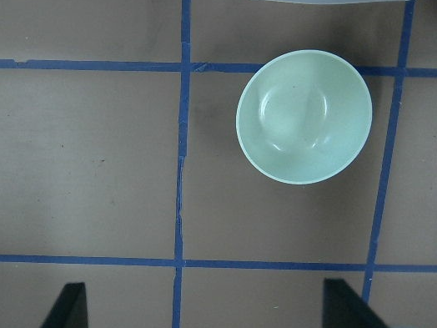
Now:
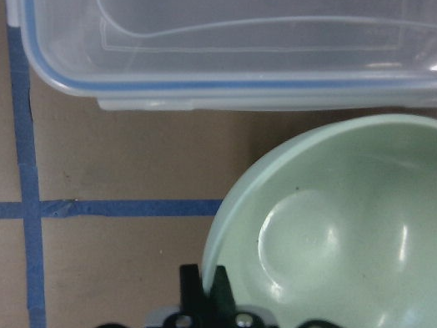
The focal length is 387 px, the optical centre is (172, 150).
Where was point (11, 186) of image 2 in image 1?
[176, 54]
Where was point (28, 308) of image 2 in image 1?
[179, 122]
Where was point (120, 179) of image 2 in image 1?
[232, 52]
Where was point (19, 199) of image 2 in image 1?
[180, 61]
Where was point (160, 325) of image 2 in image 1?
on the gripper
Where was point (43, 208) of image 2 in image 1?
[192, 66]
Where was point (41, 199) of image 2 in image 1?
[191, 61]
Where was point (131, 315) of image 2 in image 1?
[232, 128]
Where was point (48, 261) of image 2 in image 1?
[192, 96]
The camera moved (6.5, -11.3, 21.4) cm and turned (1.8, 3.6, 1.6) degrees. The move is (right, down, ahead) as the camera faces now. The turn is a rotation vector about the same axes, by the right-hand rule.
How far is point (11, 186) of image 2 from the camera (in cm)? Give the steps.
In image 1: (176, 54)
Lens distortion: small
With the camera's turn undone = (176, 54) rotated by (-1.8, -3.6, -1.6) degrees = (149, 67)
Parallax in x = 149 - 11 = 138 px
Pixels from centre = 149 - 172 = -23 px
Depth = (focal length * move right - pixels from centre * move ahead) / parallax = (387 * 6.5 - (-23) * 21.4) / 138 = (2515.5 - (-492.2)) / 138 = 3007.7 / 138 = 21.8 cm
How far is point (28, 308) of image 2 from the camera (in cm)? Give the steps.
In image 1: (179, 122)
Lens distortion: small
With the camera's turn undone = (179, 122) rotated by (-1.8, -3.6, -1.6) degrees = (154, 134)
Parallax in y = 134 - 308 = -174 px
Pixels from centre = 134 - 150 = -16 px
Depth = (focal length * move down - pixels from centre * move ahead) / parallax = (387 * (-11.3) - (-16) * 21.4) / (-174) = (-4373.1 - (-342.4)) / (-174) = -4030.7 / (-174) = 23.2 cm
